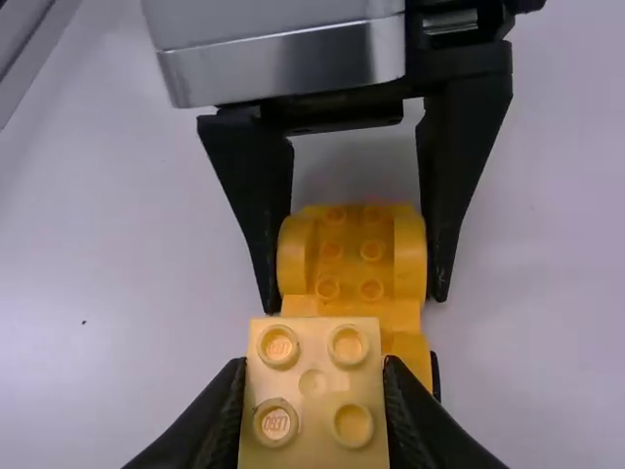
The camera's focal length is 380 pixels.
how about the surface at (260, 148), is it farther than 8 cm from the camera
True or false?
True

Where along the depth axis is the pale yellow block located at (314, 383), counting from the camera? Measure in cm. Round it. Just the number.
9

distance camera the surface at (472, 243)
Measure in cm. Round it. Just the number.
17

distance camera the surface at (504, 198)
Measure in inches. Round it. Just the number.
7

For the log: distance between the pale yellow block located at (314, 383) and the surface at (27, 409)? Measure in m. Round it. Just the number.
0.15

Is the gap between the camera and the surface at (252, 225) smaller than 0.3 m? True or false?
True

